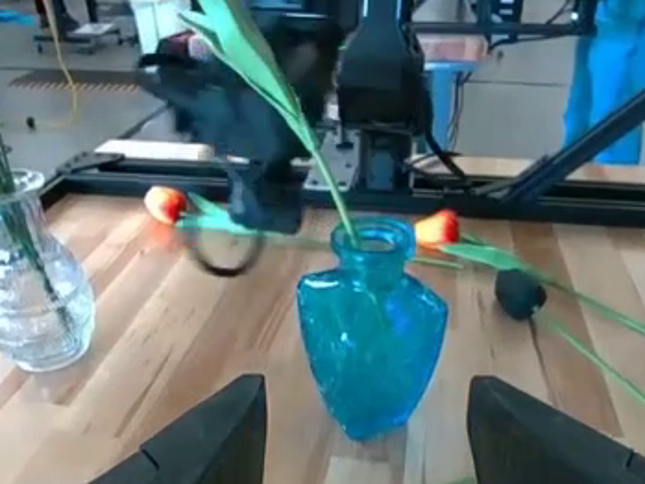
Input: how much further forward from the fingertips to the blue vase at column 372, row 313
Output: 0.206 m
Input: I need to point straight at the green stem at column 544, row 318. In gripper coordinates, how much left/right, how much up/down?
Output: 0.167 m right, 0.119 m down
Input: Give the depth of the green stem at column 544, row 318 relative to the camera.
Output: 0.478 m
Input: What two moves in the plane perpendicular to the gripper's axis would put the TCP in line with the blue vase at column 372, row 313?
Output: 0.017 m right, 0.060 m down
